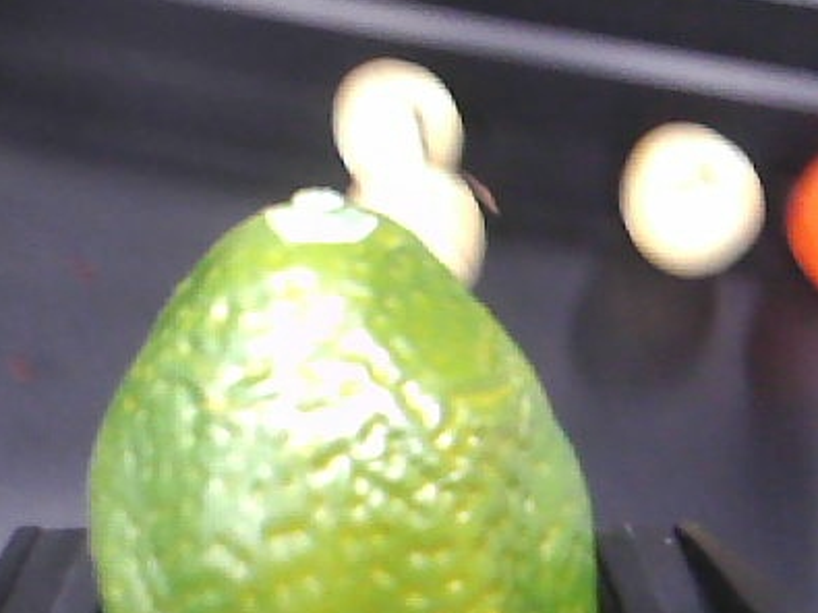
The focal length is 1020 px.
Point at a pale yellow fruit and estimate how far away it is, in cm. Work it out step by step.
Position in the image: (690, 195)
Edge pixels: (636, 146), (742, 252)
Span in pixels = √((742 − 636)² + (252 − 146)²) = 150 px
Physical span ≈ 9.5 cm
Depth = focal length × physical span ÷ span in pixels = 1020 × 9.5 ÷ 150 = 64.6 cm
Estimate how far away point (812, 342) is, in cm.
64.9
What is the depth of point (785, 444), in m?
0.601
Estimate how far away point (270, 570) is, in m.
0.094
